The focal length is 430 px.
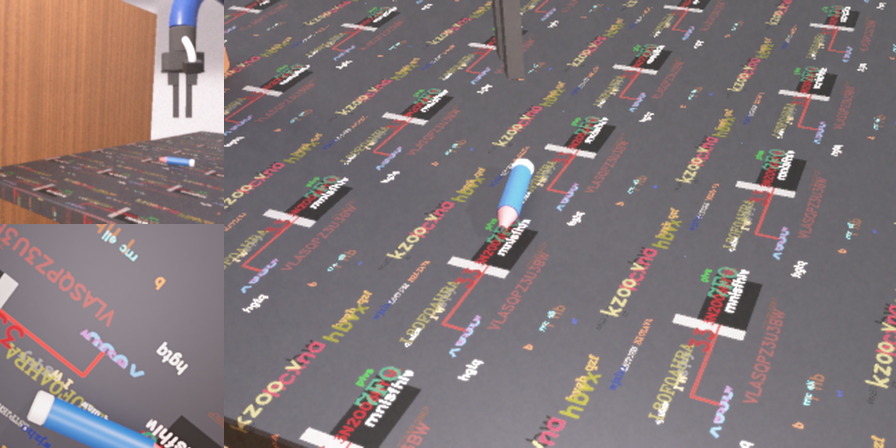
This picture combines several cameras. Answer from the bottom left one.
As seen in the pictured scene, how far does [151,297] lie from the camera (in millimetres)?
208

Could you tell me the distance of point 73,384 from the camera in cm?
21.7

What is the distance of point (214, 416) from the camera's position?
0.725ft

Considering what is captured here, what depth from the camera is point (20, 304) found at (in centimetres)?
20.8

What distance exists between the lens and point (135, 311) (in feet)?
0.686

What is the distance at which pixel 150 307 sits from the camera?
0.209m
